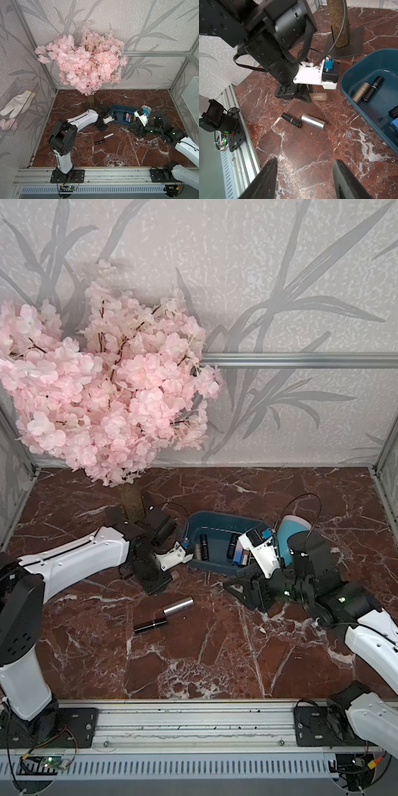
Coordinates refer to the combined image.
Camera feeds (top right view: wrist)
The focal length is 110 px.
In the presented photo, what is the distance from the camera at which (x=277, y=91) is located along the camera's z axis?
0.269 metres

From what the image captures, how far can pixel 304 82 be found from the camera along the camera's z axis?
0.235 meters

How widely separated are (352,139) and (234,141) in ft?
1.357

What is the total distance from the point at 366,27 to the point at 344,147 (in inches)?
17.29

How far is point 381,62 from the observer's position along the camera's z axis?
0.299 m

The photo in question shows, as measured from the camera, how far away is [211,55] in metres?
0.594

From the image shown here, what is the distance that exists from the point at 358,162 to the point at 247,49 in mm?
307

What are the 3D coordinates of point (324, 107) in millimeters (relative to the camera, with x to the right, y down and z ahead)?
(82, 24, 348)

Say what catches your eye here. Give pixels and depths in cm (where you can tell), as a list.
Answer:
- storage box [352, 74]: 30.5 cm
- silver lipstick [313, 121]: 31.9 cm
- beige lipstick [319, 97]
- black lipstick [291, 120]: 35.7 cm

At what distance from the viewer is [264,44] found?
0.621ft

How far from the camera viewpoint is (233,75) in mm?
696

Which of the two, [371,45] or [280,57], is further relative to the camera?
[371,45]

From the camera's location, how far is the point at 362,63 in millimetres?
295

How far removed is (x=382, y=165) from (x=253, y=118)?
0.437m

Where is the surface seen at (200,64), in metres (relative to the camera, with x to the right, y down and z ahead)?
(-0.490, -0.162, 0.591)

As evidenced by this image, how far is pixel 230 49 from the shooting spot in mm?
617

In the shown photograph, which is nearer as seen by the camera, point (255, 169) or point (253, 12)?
point (253, 12)

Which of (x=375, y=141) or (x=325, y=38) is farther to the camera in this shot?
(x=325, y=38)
